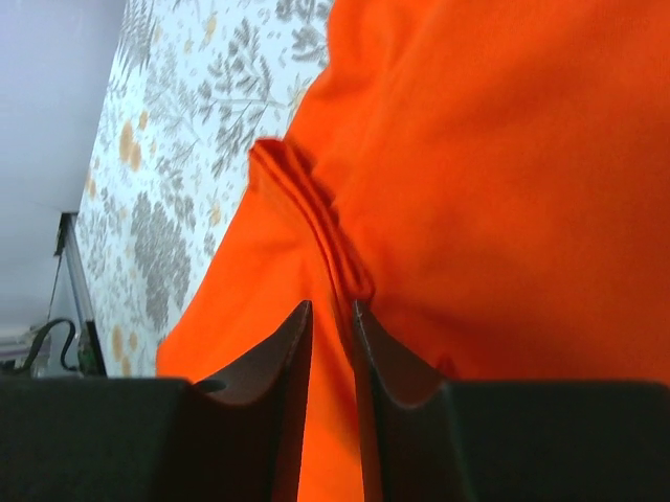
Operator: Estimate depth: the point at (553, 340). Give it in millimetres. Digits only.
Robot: 124
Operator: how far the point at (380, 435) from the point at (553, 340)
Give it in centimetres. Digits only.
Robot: 7.9
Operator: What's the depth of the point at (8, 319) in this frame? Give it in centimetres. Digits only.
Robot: 73.2
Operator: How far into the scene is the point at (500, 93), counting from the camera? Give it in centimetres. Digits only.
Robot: 13.4
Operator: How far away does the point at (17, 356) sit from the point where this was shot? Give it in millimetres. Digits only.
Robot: 727
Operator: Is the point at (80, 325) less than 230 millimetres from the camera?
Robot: No
